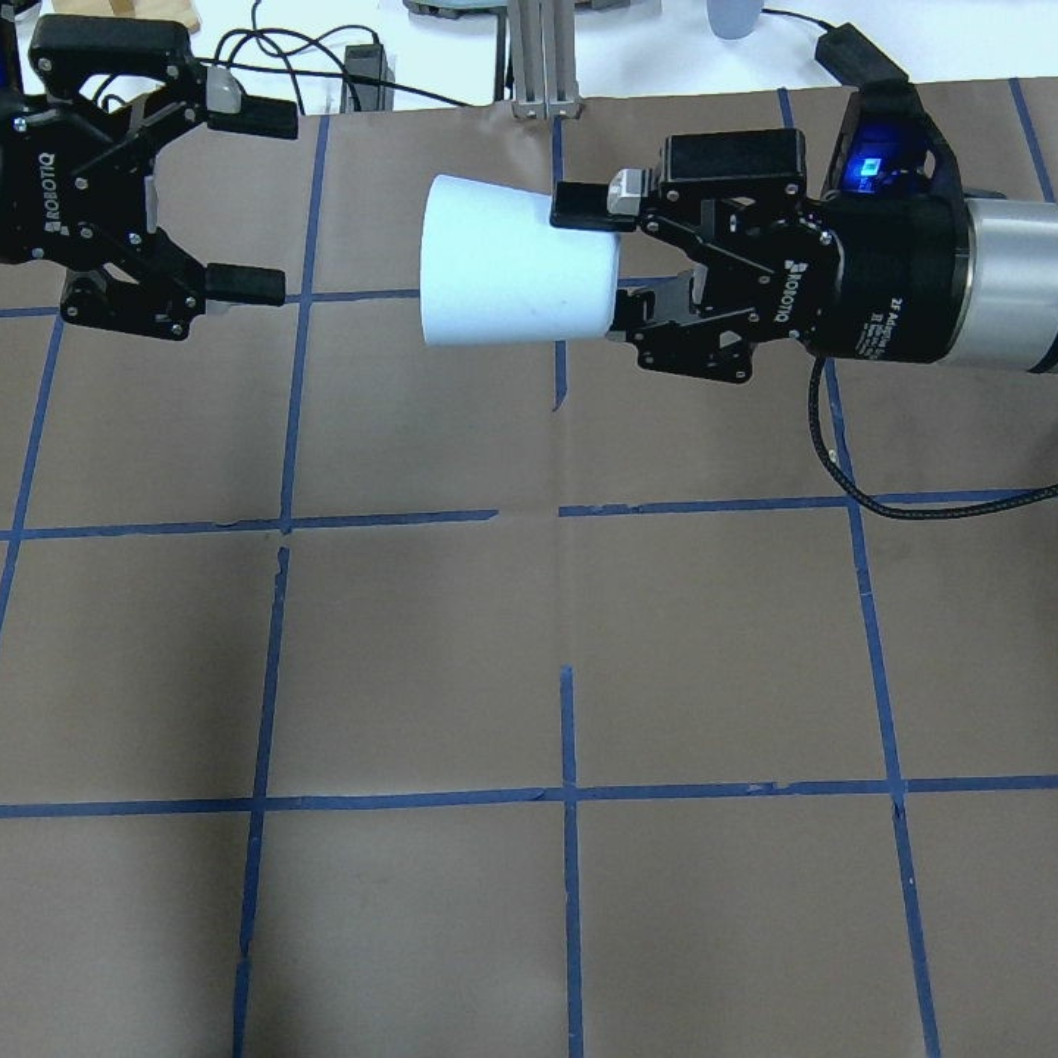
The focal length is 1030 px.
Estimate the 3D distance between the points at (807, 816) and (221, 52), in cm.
105.1
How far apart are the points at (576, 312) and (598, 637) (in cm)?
42.0
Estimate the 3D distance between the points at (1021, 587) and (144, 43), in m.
0.733
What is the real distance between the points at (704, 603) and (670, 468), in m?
0.129
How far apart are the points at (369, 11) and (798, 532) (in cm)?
86.9
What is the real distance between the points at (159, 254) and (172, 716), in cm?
45.7
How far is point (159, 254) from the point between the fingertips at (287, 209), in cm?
6.5
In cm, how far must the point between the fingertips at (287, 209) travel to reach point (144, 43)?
9.0
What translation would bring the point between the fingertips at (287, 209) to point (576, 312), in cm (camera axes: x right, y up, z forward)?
13.6, -5.4, -2.6
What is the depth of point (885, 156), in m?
0.493
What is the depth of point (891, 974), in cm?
72.1
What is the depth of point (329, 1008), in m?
0.732
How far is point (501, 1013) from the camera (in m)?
0.722
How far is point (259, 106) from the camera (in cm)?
43.6
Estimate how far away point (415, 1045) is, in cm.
71.9
